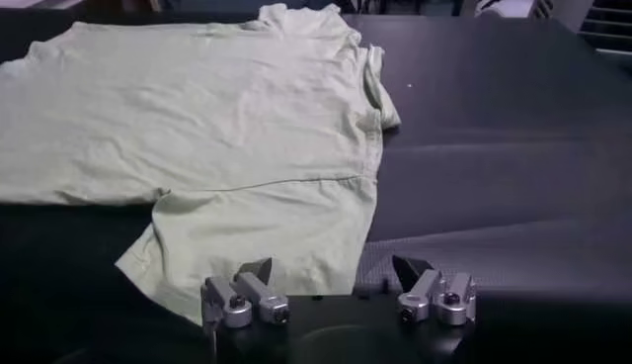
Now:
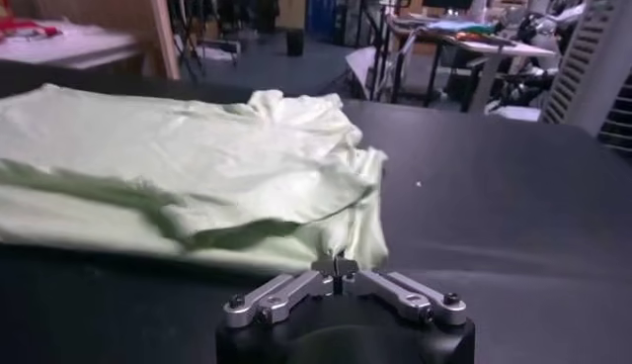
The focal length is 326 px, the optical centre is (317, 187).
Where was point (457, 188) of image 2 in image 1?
[444, 86]
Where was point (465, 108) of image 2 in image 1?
[457, 9]
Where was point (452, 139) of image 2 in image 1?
[440, 44]
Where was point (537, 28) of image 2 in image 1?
out of view
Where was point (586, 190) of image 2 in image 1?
[552, 77]
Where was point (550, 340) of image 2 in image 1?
[506, 182]
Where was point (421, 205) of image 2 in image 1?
[414, 103]
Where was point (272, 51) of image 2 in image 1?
out of view
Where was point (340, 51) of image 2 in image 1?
out of view
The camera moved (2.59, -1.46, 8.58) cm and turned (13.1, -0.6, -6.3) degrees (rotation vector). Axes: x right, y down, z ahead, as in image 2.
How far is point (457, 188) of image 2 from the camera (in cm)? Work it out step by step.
Match in image 1: (444, 86)
Lens distortion: small
With the camera's turn undone = (444, 86) rotated by (-13.1, 0.6, 6.3) degrees = (449, 177)
Shift in y = 177 - 188 = -11 px
Pixels from centre = 177 - 187 = -10 px
Depth = (focal length * move down - pixels from centre * move ahead) / shift = (326 * (-1.46) - (-10) * 8.58) / (-11) = (-475.96 - (-85.8)) / (-11) = -390.16 / (-11) = 35.5 cm
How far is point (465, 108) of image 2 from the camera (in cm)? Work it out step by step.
Match in image 1: (457, 9)
Lens distortion: small
With the camera's turn undone = (457, 9) rotated by (-13.1, 0.6, 6.3) degrees = (462, 110)
Shift in x = 462 - 465 = -3 px, too small to triangulate
Depth ≈ 218.8 cm
